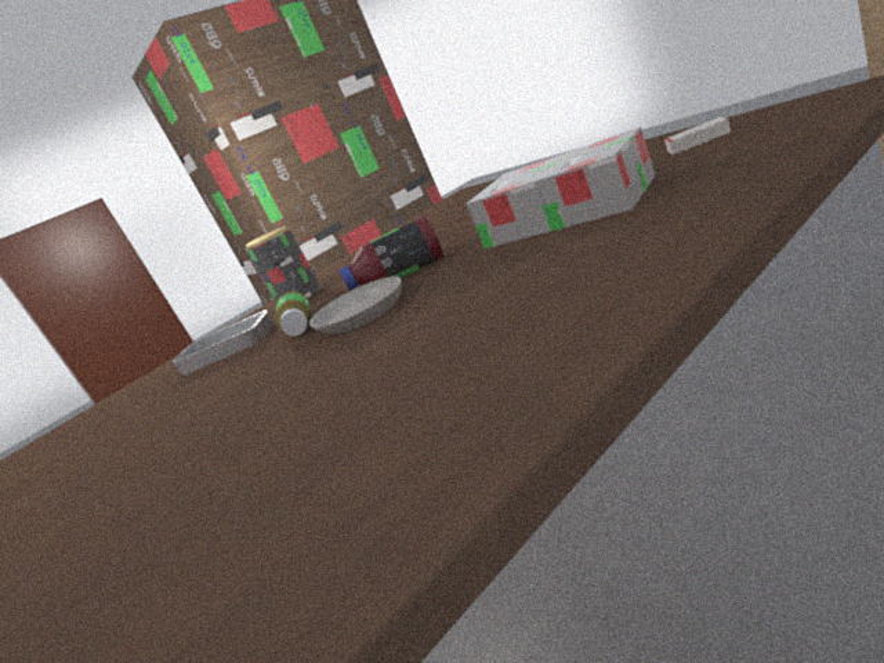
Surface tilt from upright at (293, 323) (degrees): 0
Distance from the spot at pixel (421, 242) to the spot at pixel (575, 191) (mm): 202
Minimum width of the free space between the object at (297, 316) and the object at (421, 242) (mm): 54
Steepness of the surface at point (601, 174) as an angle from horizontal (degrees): 90
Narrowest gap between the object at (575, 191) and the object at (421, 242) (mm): 53
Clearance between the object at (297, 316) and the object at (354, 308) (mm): 9
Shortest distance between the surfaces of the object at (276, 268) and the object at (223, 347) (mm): 48
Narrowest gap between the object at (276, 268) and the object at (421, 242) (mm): 139
